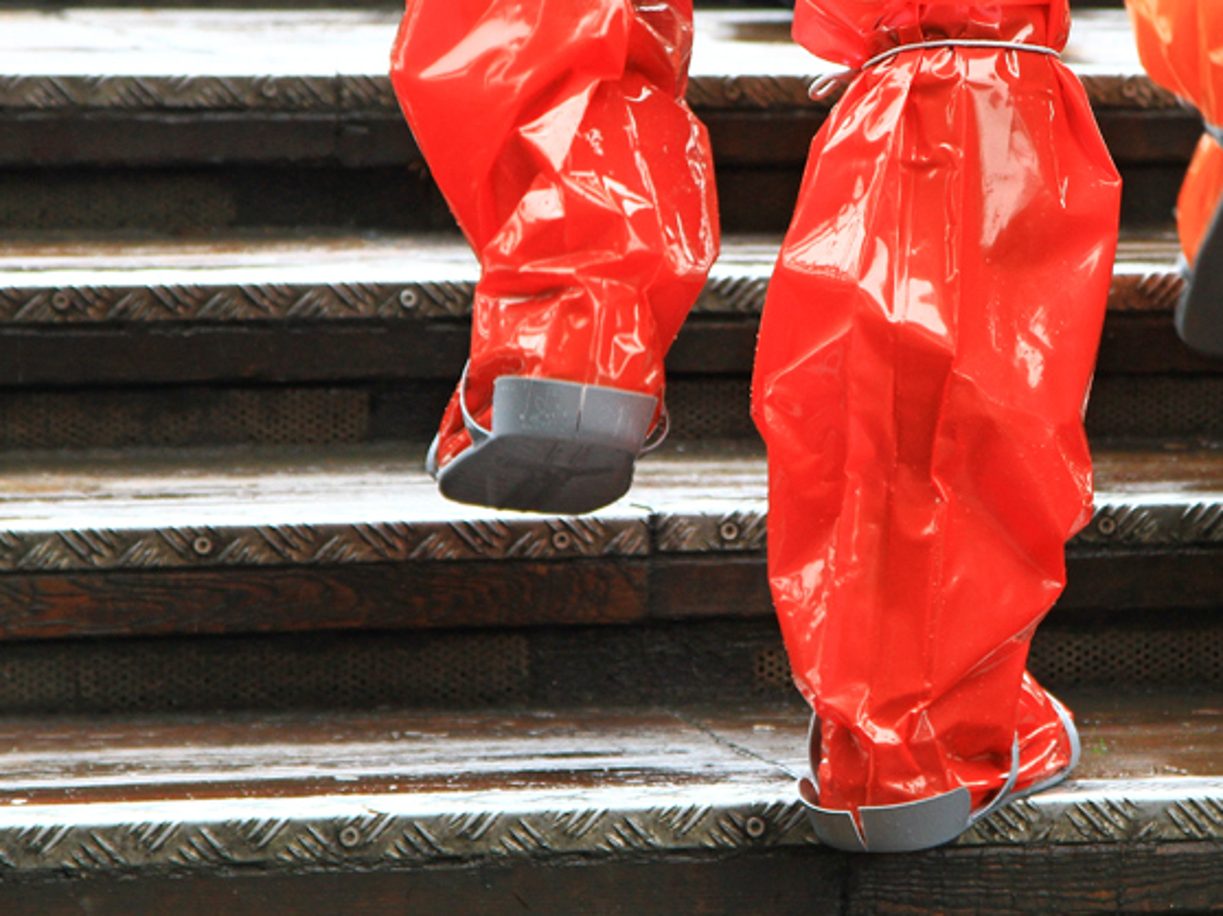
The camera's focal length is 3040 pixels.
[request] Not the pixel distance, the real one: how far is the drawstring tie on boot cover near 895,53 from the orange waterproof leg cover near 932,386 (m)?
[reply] 0.17 m
